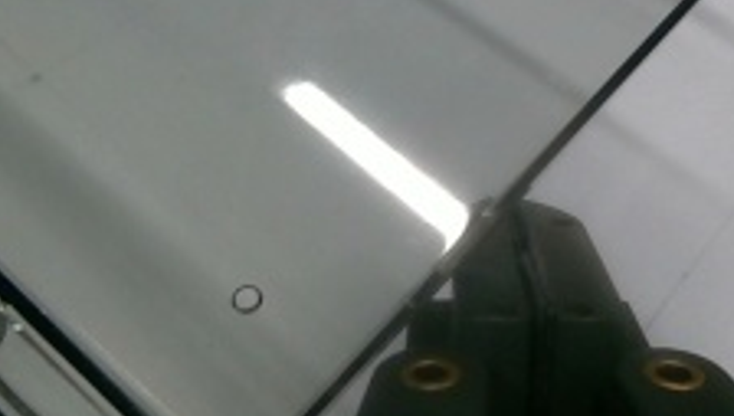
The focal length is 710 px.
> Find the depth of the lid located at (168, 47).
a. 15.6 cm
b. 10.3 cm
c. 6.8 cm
a
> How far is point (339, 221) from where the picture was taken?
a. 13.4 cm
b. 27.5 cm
a
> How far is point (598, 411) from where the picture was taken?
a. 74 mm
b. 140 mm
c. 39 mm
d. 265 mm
a
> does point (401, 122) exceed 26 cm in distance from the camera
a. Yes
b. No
b
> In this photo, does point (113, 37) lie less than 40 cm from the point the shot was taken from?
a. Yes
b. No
a
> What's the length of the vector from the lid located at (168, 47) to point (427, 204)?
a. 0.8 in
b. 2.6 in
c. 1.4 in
b
